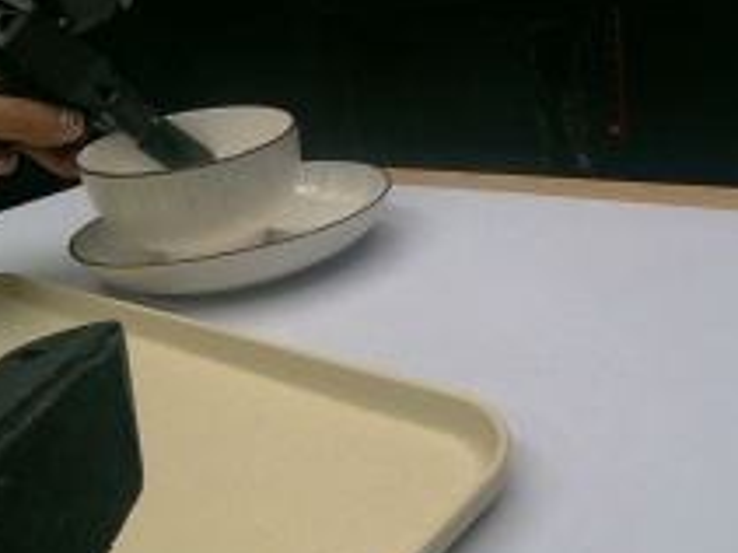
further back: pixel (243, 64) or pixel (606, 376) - Pixel (243, 64).
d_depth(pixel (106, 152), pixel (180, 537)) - 0.222m.
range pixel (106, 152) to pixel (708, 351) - 0.337m.
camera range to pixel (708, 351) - 0.265m.
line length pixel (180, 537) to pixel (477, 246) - 0.232m.
